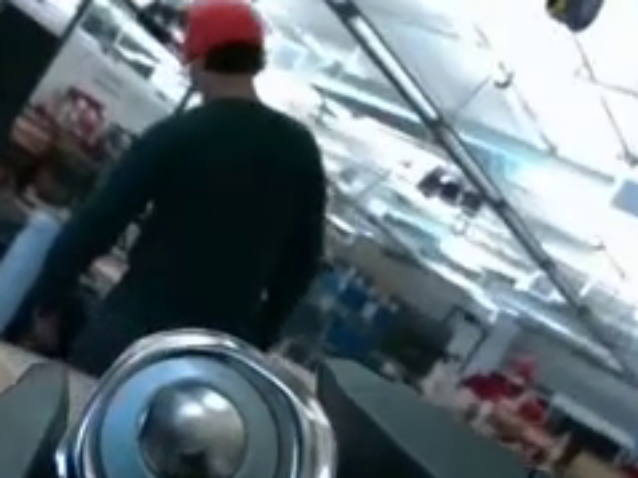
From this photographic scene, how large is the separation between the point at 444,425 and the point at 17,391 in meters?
0.044

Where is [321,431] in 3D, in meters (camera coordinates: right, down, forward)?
(0.000, 0.018, 0.084)

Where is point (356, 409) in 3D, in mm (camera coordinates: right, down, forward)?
(3, 18, 93)

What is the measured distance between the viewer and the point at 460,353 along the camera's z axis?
16.708 ft

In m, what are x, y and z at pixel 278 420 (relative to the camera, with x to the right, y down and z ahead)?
(-0.004, 0.017, 0.083)

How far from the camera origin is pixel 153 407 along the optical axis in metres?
0.081

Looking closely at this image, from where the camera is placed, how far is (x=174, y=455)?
79 mm

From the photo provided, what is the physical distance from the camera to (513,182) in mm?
5197

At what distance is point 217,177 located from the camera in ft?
4.974

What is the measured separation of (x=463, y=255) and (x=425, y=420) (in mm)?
5319

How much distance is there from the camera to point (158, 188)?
59.93 inches

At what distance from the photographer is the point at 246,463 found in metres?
0.080

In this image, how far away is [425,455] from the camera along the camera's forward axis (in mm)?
81

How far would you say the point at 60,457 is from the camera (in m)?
0.081
